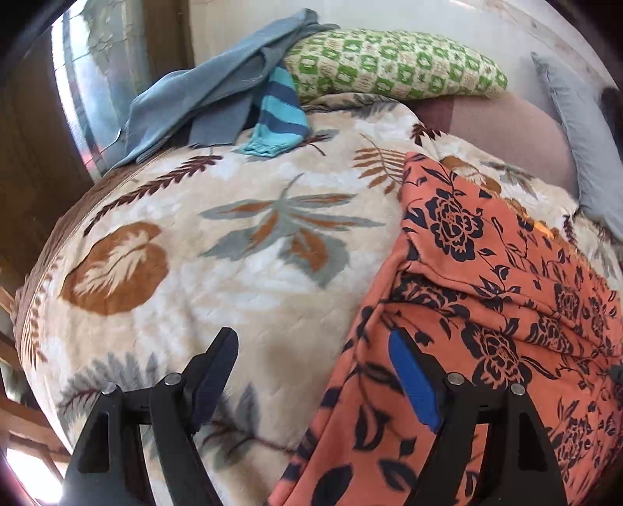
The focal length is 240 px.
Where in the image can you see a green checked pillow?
(389, 65)

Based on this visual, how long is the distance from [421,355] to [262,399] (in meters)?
0.09

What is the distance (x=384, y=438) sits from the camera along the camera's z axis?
9.9 centimetres

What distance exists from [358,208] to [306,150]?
13.4cm

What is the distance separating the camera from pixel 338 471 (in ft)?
0.29

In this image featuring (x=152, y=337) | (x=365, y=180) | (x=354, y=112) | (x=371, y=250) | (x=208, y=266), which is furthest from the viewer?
(x=354, y=112)

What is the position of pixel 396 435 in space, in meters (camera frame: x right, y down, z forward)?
(0.047, 0.091, 0.101)

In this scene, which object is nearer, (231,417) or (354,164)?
(231,417)

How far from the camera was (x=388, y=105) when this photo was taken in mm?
372

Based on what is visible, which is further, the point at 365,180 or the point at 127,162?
the point at 127,162

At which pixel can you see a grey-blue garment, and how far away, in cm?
(203, 101), 30.2 cm

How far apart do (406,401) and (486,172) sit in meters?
0.45

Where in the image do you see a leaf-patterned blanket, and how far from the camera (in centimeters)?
(233, 241), 20.0 centimeters

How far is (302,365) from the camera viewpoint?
0.13 meters

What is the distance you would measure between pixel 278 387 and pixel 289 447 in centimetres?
3.7

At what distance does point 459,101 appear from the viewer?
371mm

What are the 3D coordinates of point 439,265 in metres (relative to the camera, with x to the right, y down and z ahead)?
(0.096, -0.002, 0.161)

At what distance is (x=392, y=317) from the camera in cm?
15.2

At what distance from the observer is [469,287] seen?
0.15 meters

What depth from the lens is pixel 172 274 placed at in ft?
0.57
